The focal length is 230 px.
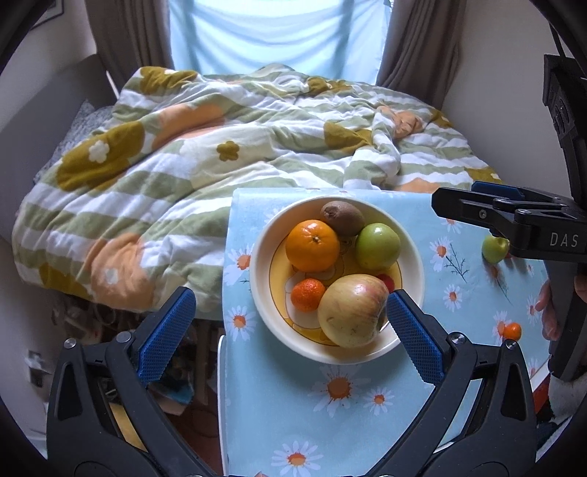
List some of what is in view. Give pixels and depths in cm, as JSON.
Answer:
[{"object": "apple", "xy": [350, 310], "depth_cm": 17.0}]

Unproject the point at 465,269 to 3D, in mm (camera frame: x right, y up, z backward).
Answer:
(271, -71, -272)

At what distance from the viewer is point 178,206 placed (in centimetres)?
53.4

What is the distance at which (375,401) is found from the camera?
0.18 metres

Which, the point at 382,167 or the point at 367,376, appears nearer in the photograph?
the point at 367,376

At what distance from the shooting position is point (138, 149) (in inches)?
21.99

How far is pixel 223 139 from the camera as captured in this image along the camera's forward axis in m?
0.61

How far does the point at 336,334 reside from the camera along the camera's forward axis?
17.4 cm

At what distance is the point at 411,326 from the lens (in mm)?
83

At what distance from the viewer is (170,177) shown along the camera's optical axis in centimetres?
53.9

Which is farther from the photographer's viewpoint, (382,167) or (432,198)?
(382,167)

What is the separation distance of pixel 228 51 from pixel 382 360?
152.9 cm

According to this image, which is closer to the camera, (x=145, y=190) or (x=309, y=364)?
(x=309, y=364)

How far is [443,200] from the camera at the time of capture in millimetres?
117

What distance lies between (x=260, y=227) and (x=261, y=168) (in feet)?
1.16

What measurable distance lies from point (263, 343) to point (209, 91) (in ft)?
2.49

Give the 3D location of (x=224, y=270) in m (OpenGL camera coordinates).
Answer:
(-0.080, -0.054, -0.258)

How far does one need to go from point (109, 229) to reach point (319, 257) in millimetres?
563
